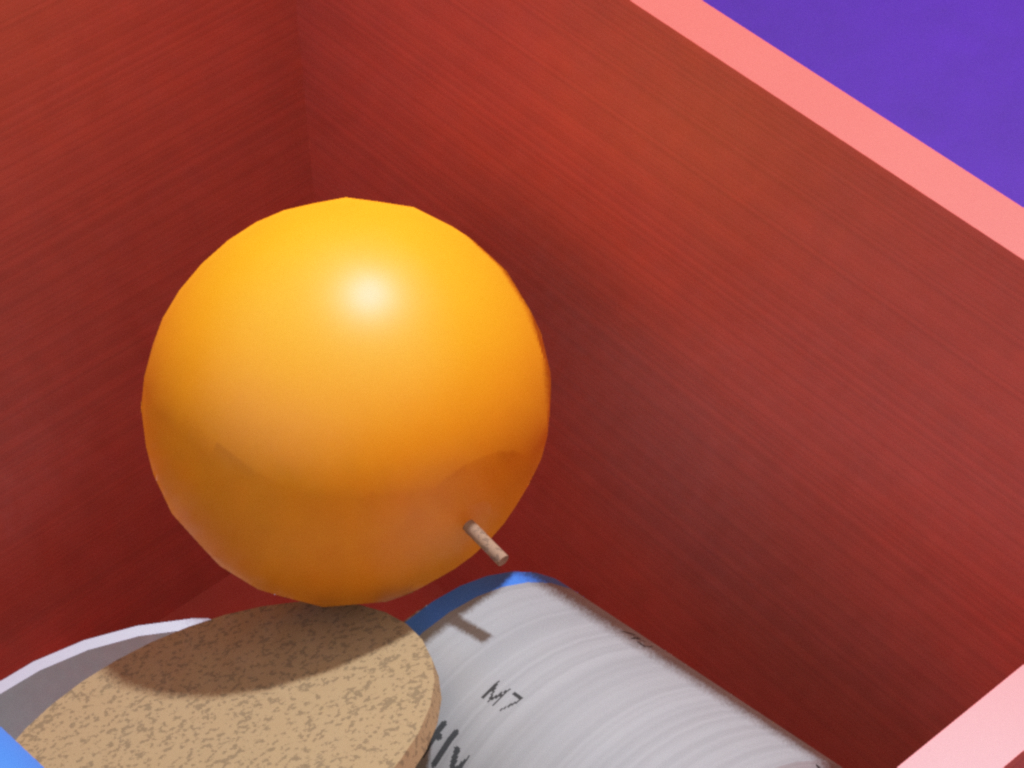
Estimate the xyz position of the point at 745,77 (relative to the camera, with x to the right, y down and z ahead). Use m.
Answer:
(0.039, -0.052, 0.428)

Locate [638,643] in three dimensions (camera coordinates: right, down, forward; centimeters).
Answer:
(2.4, 4.9, 47.8)

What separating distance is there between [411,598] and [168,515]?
0.215ft

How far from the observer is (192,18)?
518mm

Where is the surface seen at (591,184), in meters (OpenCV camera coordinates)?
(0.015, -0.038, 0.482)

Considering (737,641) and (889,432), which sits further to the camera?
(737,641)

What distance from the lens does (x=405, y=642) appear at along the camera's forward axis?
46.8 centimetres

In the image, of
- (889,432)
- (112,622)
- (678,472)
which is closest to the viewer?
(889,432)

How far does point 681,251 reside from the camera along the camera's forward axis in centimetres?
47.0

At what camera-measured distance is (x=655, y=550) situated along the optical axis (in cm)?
53.6

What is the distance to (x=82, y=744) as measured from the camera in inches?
18.57

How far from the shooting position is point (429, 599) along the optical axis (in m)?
0.629

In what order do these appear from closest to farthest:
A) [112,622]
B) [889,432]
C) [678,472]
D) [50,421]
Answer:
[889,432], [678,472], [50,421], [112,622]

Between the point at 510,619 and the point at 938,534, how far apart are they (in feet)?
0.269

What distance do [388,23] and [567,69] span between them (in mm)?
57

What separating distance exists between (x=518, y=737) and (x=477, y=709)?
0.036ft

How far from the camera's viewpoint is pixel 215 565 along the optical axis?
0.629 meters

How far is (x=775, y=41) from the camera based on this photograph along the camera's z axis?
2.572 feet

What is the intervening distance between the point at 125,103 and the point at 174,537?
0.433 feet

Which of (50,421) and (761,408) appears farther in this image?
(50,421)

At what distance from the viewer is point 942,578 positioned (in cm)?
45.7

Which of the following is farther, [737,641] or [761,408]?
[737,641]

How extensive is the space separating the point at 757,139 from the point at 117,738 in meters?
0.161
